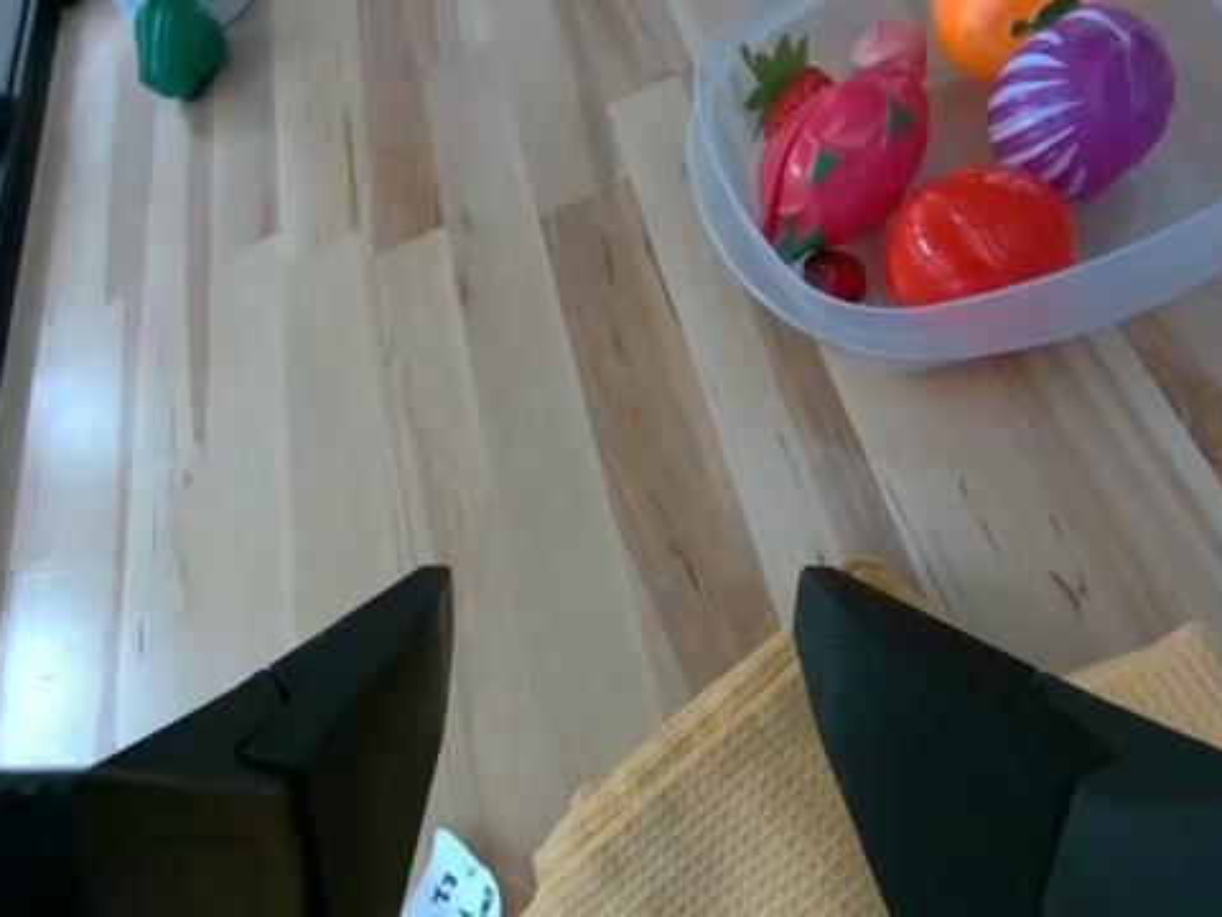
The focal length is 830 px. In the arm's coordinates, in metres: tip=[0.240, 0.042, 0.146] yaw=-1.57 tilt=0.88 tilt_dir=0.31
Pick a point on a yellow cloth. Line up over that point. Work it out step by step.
Yellow cloth: at (709, 831)
Spot straight below the gripper: (776, 743)
Offset right in the image ≈ -0.021 m
Offset up in the image ≈ -0.020 m
Image right, in the arm's axes = (cos(yaw), sin(yaw)) = (cos(-1.57), sin(-1.57)) = (0.001, -1.000)
Image up, in the arm's axes = (-sin(yaw), cos(yaw)) = (1.000, 0.001)
Move = offset right × image right + offset up × image up = -0.021 × (0.001, -1.000) + (-0.020) × (1.000, 0.001) = (-0.020, 0.021) m
Goal = tip + move = (0.240, 0.042) + (-0.020, 0.021) = (0.220, 0.063) m
Distance to move = √((-0.020)² + 0.021²) = 0.029 m
Lined up before the move (within 0.02 m)? 0.029 ≥ 0.02, so no
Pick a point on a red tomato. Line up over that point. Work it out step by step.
Red tomato: at (981, 233)
Spot straight below the gripper: (776, 743)
Offset right in the image ≈ 0.079 m
Offset up in the image ≈ 0.145 m
Image right, in the arm's axes = (cos(yaw), sin(yaw)) = (cos(-1.57), sin(-1.57)) = (0.001, -1.000)
Image up, in the arm's axes = (-sin(yaw), cos(yaw)) = (1.000, 0.001)
Move = offset right × image right + offset up × image up = 0.079 × (0.001, -1.000) + 0.145 × (1.000, 0.001) = (0.145, -0.079) m
Goal = tip + move = (0.240, 0.042) + (0.145, -0.079) = (0.385, -0.037) m
Distance to move = √(0.145² + (-0.079)²) = 0.165 m
Lined up before the move (within 0.02 m)? 0.165 ≥ 0.02, so no
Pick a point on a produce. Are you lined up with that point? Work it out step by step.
Produce: at (841, 161)
Spot straight below the gripper: (776, 743)
Offset right in the image ≈ 0.044 m
Offset up in the image ≈ 0.184 m
Image right, in the arm's axes = (cos(yaw), sin(yaw)) = (cos(-1.57), sin(-1.57)) = (0.001, -1.000)
Image up, in the arm's axes = (-sin(yaw), cos(yaw)) = (1.000, 0.001)
Move = offset right × image right + offset up × image up = 0.044 × (0.001, -1.000) + 0.184 × (1.000, 0.001) = (0.184, -0.044) m
Goal = tip + move = (0.240, 0.042) + (0.184, -0.044) = (0.424, -0.002) m
Distance to move = √(0.184² + (-0.044)²) = 0.189 m
Lined up (within 0.02 m)? 0.189 ≥ 0.02, so no
